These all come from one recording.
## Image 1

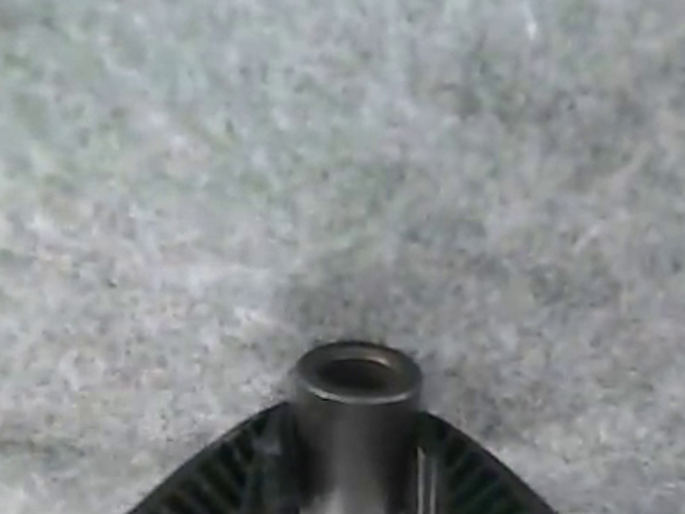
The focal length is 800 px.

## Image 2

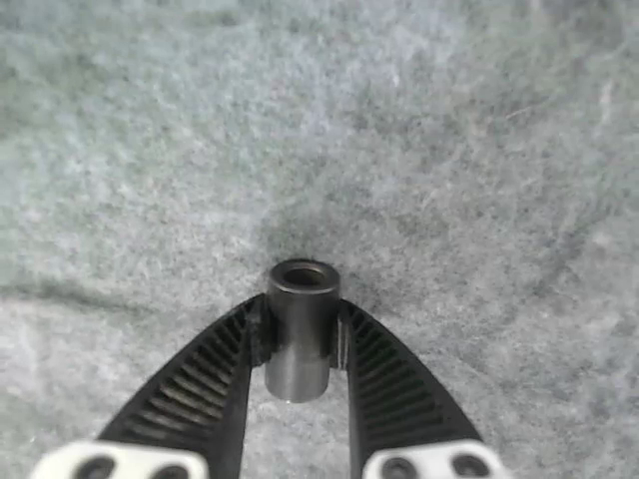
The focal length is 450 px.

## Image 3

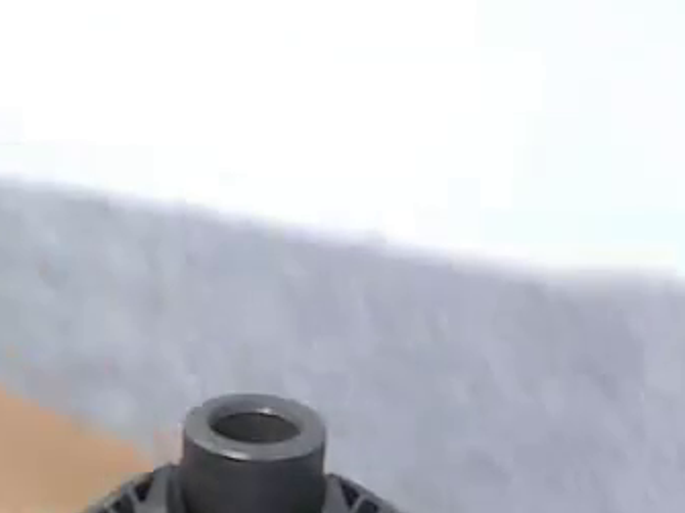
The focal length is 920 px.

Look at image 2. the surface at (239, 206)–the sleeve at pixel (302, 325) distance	34 mm
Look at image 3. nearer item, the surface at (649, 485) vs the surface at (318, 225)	the surface at (649, 485)
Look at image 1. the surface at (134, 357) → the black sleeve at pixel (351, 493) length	39 mm
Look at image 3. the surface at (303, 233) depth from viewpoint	341 mm
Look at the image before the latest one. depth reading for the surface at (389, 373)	95 mm
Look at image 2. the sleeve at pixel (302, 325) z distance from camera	108 mm
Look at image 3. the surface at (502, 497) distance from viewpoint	257 mm
